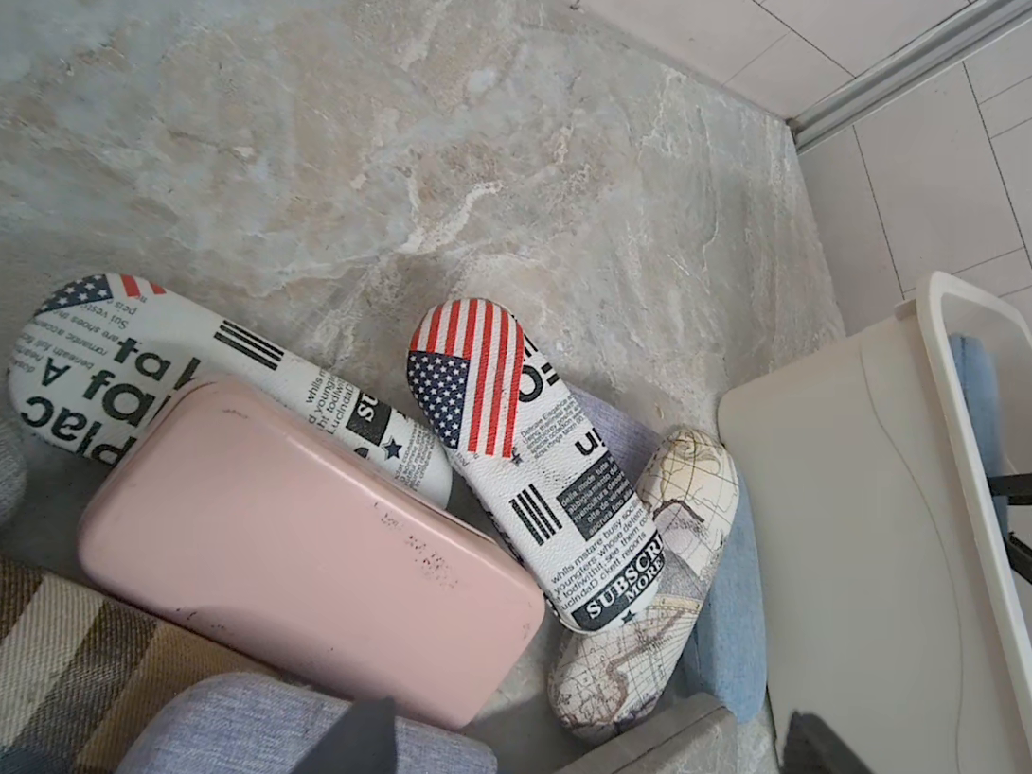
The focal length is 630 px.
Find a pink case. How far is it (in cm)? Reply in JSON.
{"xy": [239, 528], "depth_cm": 20.6}
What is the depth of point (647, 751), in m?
0.294
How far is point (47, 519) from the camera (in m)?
0.208
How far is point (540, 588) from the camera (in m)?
0.278
